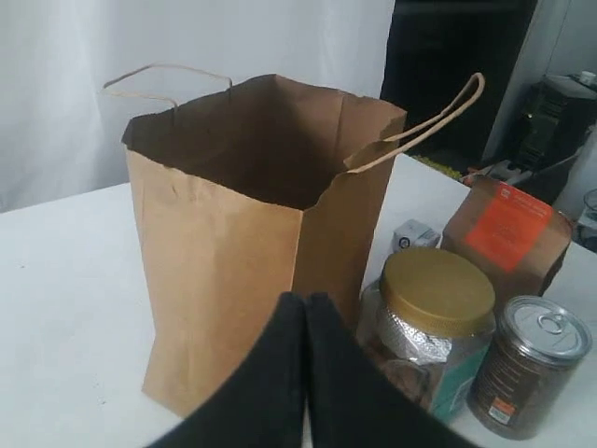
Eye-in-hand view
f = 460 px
[request] Depth-wise, how much farther is the spot at pixel [409, 93] than the spot at pixel [238, 190] in metres? Tell me briefly.
[reply] Roughly 1.781 m.
[request] Tell me the distance from the viewpoint to the spot at pixel [88, 75]. (in metres) Answer in a sentence.
[reply] It's 0.722 m away.
[request] nearer the camera? the spot at pixel [457, 197] or the spot at pixel [534, 83]
Answer in a sentence.
[reply] The spot at pixel [457, 197] is the nearer one.
[request] Is distance camera to the spot at pixel [276, 266] smaller than 0.4 m? Return a boolean.
[reply] True
